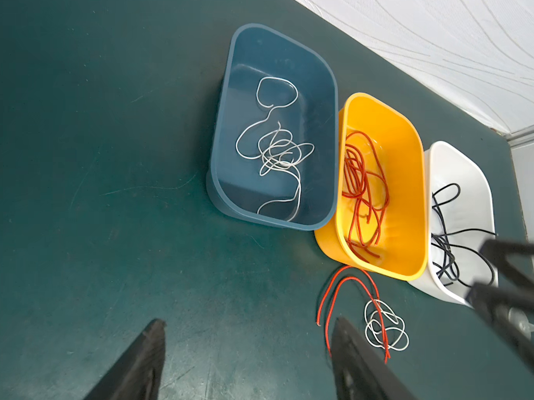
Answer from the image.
Operator: How far past the fingertips, in the pointing direction, is the blue bin at (316, 173)? Roughly is fine.
Robot: roughly 273mm
Operator: Given the gripper's current pointing direction, how far ahead of the fingertips is the yellow bin at (403, 205)? Roughly is fine.
Robot: roughly 298mm
Operator: How far do I need to slide sideways to line up with the blue bin at (316, 173)? Roughly is fine.
Robot: right: 96mm
Operator: How should I move, left or right, to get my gripper in line with the yellow bin at (403, 205)?
Robot: right
